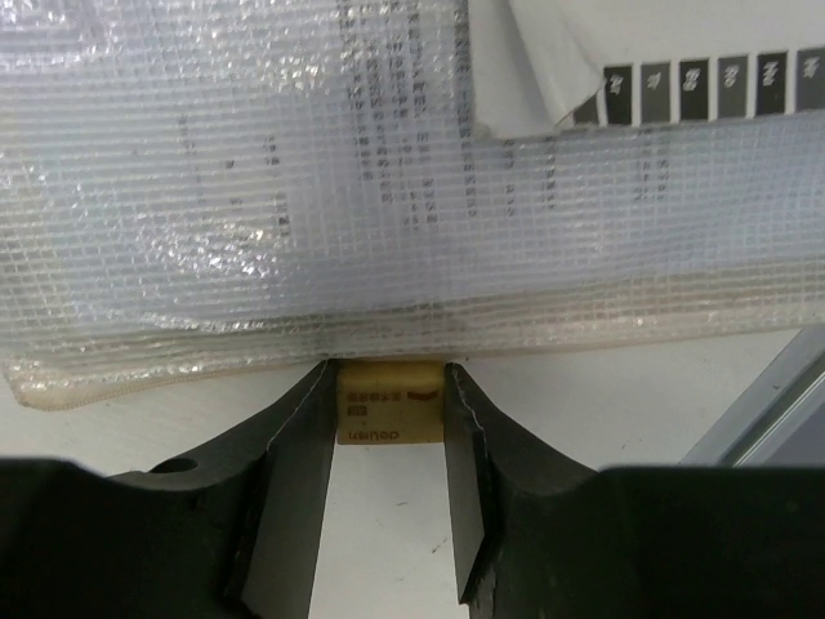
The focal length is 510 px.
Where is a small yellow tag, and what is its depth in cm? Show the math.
Position in the image: (391, 400)
Edges: (390, 361), (390, 442)
Apparent size = 442 - 361 = 81 px
Physical size ≈ 2.3 cm
Distance from the camera = focal length * physical size / apparent size = 510 * 2.3 / 81 = 14.5 cm
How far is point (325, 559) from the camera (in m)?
0.18
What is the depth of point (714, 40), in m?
0.10
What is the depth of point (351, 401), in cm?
13.8
